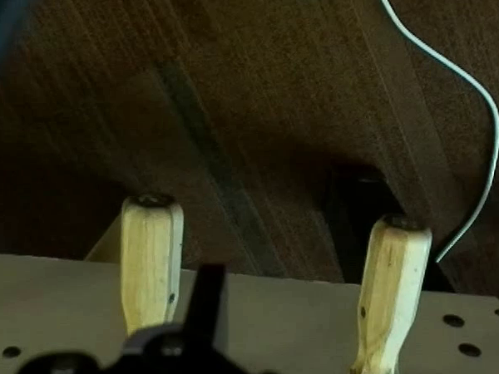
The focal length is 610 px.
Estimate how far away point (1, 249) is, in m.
1.254
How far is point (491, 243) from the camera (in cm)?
131.0
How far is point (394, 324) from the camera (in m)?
0.368
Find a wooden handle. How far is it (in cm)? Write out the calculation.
Pixel: (400, 239)
Edges: (358, 304), (414, 317)
Size in the image = sqrt((414 - 358)**2 + (317 - 304)**2) = 57 px
True size ~ 3.4 cm
Distance = focal length * true size / size in the image = 610 * 3.4 / 57 = 36.4 cm
